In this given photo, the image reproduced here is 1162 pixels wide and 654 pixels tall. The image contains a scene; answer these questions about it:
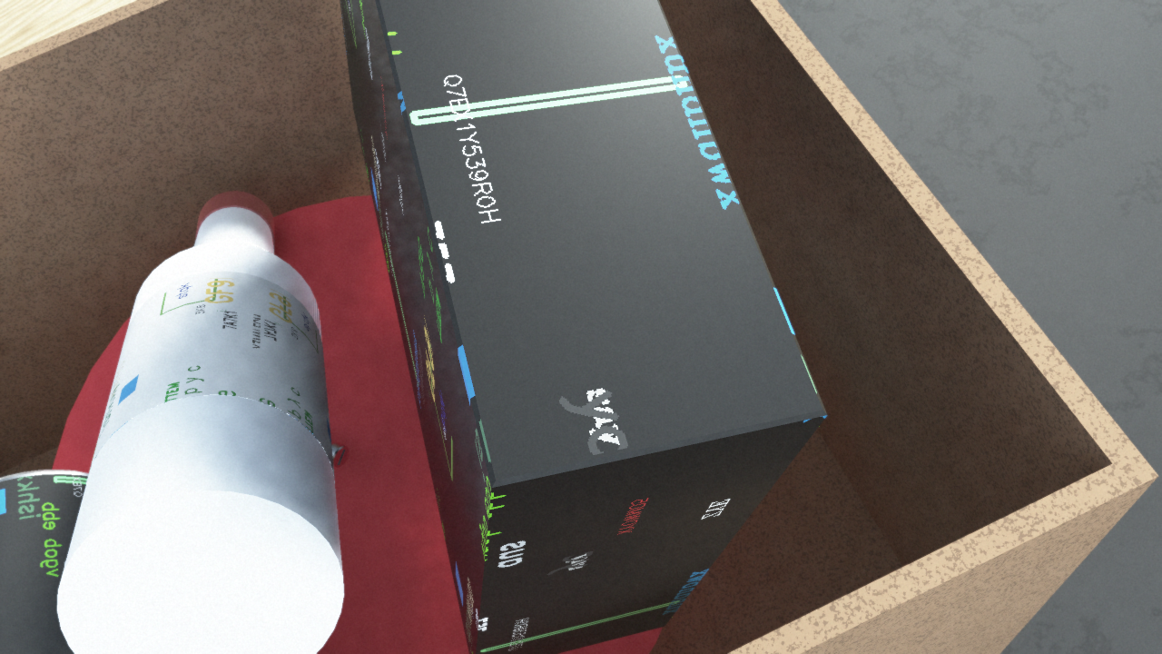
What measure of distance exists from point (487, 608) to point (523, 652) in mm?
62

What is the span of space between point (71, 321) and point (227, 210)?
12.7cm

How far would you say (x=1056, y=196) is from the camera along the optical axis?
52.9 centimetres

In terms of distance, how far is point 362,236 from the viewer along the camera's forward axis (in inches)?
17.47

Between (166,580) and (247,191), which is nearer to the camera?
(166,580)

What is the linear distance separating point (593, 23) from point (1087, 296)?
379 millimetres

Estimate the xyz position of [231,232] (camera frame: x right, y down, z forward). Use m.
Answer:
(-0.128, -0.035, 0.383)

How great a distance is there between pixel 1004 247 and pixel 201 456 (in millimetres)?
419

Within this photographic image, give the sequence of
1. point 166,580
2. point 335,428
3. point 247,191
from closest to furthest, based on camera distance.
point 166,580
point 335,428
point 247,191

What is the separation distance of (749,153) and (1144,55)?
30.1 cm

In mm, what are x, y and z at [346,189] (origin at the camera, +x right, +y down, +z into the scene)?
(-109, -64, 482)

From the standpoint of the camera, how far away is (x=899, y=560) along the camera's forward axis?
45.0 cm

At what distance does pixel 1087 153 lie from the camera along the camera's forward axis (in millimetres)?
539

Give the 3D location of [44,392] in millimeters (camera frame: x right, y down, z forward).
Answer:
(-261, 32, 508)

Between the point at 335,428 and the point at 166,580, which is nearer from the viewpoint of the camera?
the point at 166,580

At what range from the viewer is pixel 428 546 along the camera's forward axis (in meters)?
0.404

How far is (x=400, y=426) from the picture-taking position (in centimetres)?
42.3

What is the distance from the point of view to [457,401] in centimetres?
19.2

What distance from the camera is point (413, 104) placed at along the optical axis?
0.196 m

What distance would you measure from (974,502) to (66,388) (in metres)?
0.419

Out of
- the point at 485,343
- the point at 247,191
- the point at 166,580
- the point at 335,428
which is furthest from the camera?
the point at 247,191

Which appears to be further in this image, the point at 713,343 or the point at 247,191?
the point at 247,191

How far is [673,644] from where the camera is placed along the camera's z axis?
44.8cm
